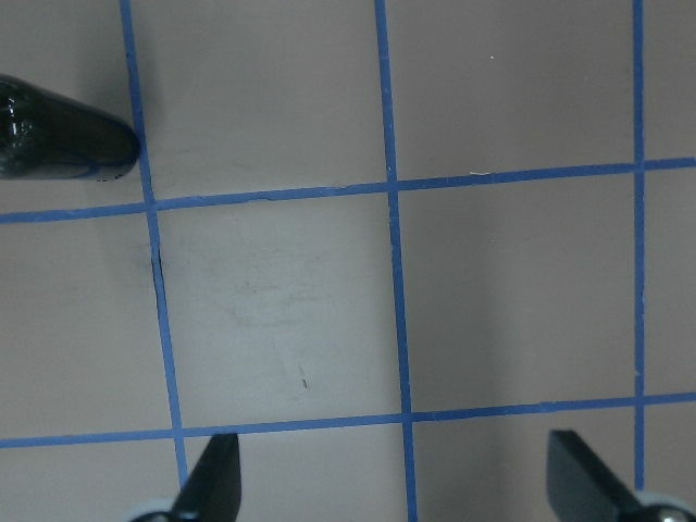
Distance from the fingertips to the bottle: 13.1 in.
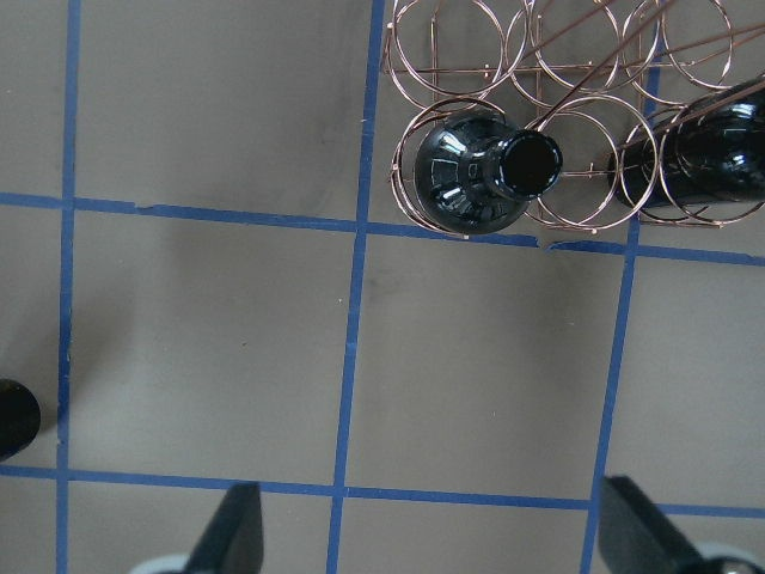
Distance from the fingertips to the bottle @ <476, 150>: 7.1 in.
